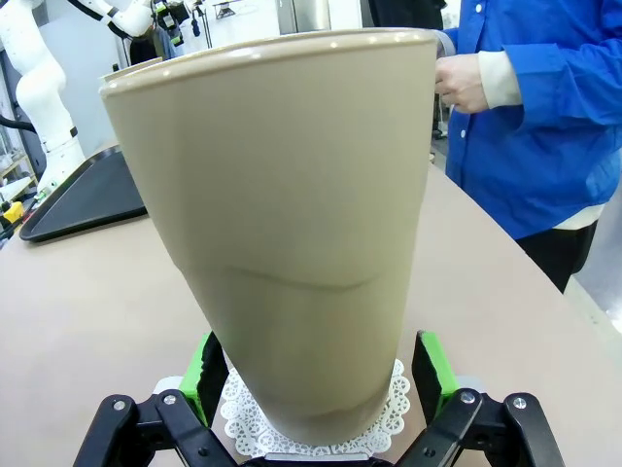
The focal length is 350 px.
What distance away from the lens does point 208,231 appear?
0.064 meters

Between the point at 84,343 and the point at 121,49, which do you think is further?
the point at 121,49

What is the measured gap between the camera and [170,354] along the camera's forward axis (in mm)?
197

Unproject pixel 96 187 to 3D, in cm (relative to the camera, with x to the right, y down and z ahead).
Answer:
(-33.6, -8.5, 46.1)

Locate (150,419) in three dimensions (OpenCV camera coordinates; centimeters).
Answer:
(-4.8, 5.0, 8.4)

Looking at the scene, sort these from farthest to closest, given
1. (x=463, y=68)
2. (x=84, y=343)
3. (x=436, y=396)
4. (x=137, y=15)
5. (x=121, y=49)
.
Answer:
(x=121, y=49)
(x=137, y=15)
(x=463, y=68)
(x=84, y=343)
(x=436, y=396)

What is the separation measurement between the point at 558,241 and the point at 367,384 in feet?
1.637

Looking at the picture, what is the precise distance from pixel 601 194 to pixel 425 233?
1.167 feet

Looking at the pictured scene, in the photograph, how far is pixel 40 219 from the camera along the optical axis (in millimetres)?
398

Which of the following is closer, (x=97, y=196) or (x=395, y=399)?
(x=395, y=399)

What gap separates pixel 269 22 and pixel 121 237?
4.020 metres

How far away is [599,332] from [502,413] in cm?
166.4

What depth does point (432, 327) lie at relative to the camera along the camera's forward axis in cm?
19.2

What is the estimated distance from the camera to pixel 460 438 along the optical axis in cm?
7.2

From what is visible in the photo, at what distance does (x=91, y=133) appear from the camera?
11.842 feet

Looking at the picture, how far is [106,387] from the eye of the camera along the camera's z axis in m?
0.177

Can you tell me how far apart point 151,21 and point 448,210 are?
1.003 meters

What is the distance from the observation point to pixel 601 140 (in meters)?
0.340

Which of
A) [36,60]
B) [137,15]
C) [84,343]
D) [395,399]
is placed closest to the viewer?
[395,399]

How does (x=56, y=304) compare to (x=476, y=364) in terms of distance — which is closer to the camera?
(x=476, y=364)

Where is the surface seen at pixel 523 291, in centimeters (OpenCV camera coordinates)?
(13.4, 3.2, 20.2)

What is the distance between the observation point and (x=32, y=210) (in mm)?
717

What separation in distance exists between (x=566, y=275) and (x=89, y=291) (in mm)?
663
